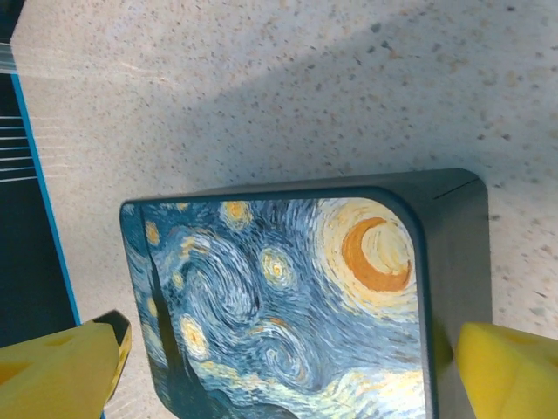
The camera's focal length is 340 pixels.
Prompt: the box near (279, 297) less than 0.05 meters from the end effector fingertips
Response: Yes

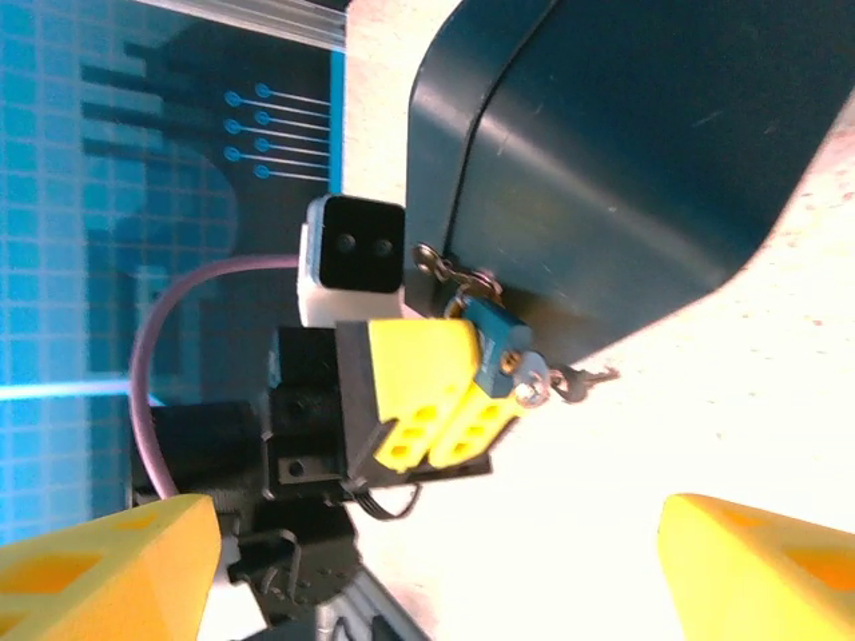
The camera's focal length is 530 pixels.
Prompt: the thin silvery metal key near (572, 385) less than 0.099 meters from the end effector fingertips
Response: Yes

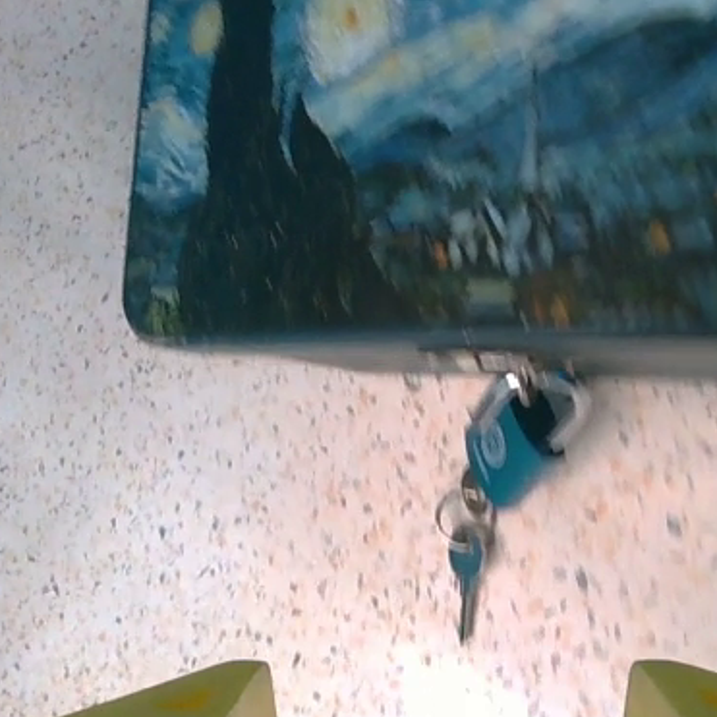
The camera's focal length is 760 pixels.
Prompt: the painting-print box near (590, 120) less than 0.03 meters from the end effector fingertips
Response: No

